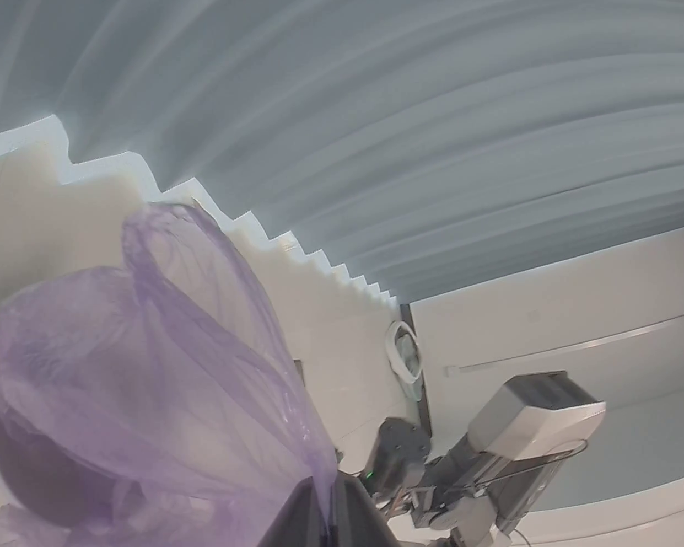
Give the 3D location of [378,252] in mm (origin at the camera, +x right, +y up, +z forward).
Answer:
(160, 94, 1260)

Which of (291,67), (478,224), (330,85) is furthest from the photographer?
(478,224)

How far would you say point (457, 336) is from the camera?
1.951m

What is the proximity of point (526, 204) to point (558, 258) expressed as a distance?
100.2 centimetres

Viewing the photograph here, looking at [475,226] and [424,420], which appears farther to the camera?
[424,420]

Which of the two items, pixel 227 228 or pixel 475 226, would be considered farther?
pixel 475 226

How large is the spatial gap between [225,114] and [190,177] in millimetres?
240

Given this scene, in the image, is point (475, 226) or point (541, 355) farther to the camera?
point (541, 355)

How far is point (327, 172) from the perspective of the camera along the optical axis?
30.64 inches

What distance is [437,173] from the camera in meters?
0.868

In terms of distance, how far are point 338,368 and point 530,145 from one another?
102.5cm

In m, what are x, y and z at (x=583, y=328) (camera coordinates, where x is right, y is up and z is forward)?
(1.631, -0.292, 1.571)

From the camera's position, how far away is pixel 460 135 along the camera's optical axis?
68.8 cm

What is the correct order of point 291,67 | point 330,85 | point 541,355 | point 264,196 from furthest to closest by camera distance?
point 541,355, point 264,196, point 330,85, point 291,67

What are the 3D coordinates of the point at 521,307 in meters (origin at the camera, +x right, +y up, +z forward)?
(1.237, -0.190, 1.796)

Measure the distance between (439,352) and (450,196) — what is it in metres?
1.380

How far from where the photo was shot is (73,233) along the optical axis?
1.386 feet

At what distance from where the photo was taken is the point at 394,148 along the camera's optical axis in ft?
2.389

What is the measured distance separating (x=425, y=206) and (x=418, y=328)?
1310 mm

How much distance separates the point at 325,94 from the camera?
573mm

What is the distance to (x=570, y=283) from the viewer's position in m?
1.665

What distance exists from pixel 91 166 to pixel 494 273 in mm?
2000

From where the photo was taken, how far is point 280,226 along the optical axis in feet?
3.037
